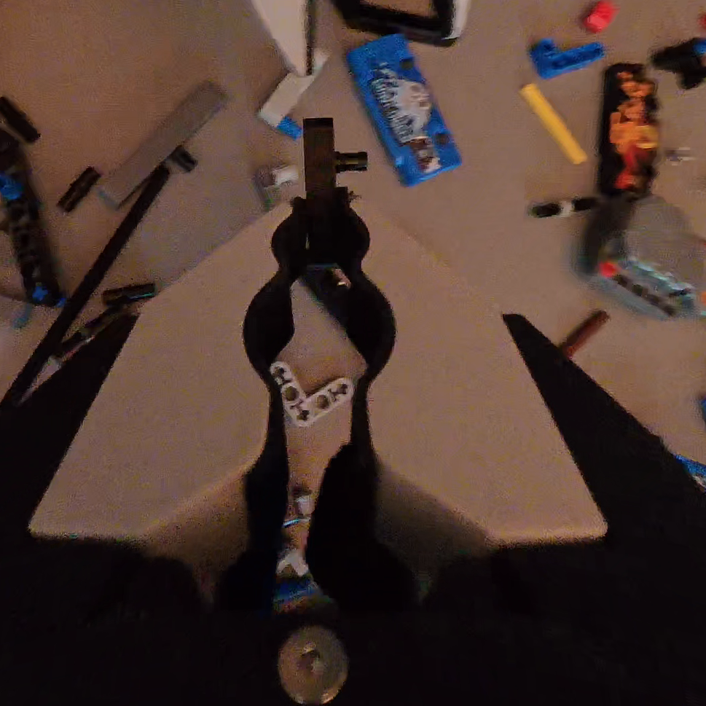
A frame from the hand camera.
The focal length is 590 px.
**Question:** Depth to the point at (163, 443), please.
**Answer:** It's about 75 millimeters away.

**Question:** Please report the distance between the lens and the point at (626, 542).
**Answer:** It's roughly 69 millimeters from the lens.

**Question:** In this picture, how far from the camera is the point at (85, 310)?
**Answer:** Estimated at 182 millimeters.

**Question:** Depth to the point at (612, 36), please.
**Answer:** It's 253 millimeters away.

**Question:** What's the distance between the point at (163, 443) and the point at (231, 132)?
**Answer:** That's roughly 154 millimeters.

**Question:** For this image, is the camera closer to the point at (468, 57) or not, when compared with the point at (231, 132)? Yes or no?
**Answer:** No

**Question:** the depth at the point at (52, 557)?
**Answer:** 64 millimeters, roughly.

